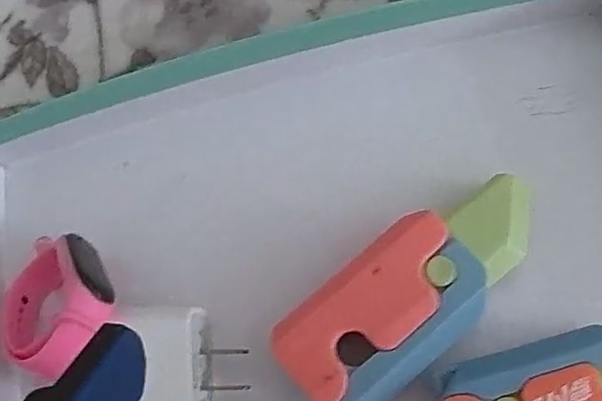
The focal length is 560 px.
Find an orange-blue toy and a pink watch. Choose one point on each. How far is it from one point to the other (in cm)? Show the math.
Orange-blue toy: pixel (408, 298), depth ~ 17.3 cm
Pink watch: pixel (65, 265), depth ~ 16.3 cm
Gap across the image ~ 11.3 cm
Depth gap = 17.3 - 16.3 = 1.0 cm
Distance = sqrt(gap across the image**2 + depth gap**2) = sqrt(11.3**2 + 1.0**2) = 11.3 cm
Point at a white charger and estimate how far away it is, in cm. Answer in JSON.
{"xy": [181, 388], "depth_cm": 15.7}
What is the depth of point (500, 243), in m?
0.185
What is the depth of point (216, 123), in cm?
22.0
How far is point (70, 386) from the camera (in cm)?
7.8
